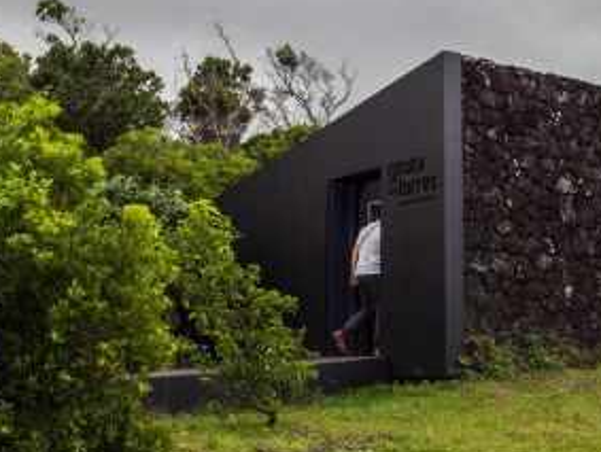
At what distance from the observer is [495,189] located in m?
10.4

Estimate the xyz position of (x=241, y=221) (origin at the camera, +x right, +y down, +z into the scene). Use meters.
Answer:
(-0.92, -0.07, 15.63)

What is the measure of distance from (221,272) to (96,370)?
4.06 metres

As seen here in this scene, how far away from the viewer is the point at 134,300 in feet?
12.4

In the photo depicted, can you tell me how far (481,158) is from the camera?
1034 cm

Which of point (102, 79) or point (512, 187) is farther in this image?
point (102, 79)

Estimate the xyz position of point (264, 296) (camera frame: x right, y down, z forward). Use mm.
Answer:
(-286, 552, 7969)

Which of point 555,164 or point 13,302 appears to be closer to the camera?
point 13,302

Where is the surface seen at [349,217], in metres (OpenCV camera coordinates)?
(0.62, -0.11, 12.69)

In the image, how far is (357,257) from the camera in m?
11.1

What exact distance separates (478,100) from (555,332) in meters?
2.61

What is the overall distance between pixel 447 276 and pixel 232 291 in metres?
2.80

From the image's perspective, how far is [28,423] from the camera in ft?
12.0

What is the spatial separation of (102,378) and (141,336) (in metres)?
0.21

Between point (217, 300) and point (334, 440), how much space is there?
1.58m

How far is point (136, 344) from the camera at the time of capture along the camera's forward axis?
3.82 metres

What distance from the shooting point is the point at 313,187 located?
516 inches

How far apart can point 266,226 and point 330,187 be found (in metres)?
2.21

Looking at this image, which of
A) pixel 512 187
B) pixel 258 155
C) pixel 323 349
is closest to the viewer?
pixel 512 187

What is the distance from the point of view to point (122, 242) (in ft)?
12.4

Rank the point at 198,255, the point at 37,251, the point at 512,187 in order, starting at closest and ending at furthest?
the point at 37,251
the point at 198,255
the point at 512,187

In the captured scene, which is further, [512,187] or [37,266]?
[512,187]

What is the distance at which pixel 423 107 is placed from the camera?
1047 cm
